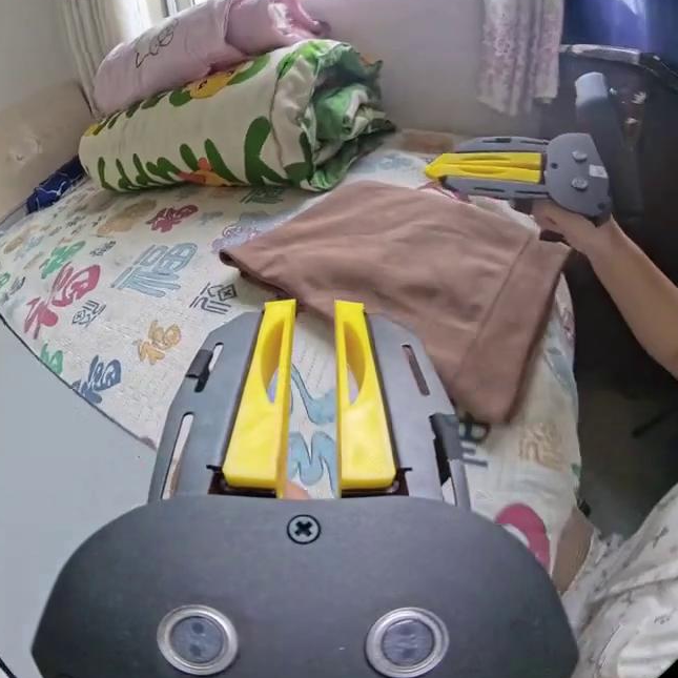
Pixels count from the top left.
the surface at (110, 163) depth estimate (mm): 743
est. distance the surface at (178, 240) to the surface at (433, 43) (mm): 1131
larger camera distance the surface at (50, 265) or the surface at (501, 466): surface at (50, 265)
farther one between the surface at (178, 240) and the surface at (433, 43): surface at (433, 43)
the surface at (169, 132) range from camera (mm): 614
